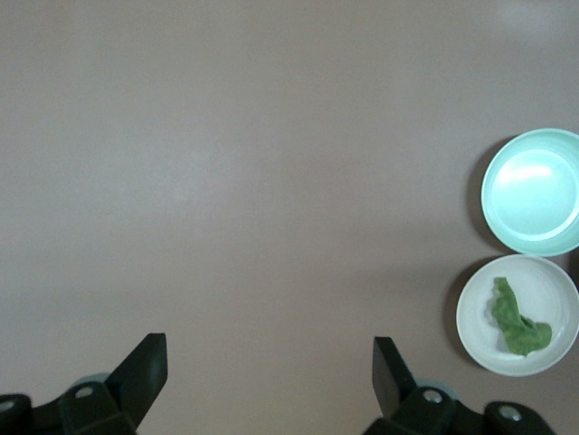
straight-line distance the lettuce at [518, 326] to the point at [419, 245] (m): 0.20
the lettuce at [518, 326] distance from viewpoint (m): 0.56
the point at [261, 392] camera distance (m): 0.60
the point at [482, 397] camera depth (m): 0.59
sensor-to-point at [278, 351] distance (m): 0.59
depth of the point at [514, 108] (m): 0.56
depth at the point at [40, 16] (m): 0.56
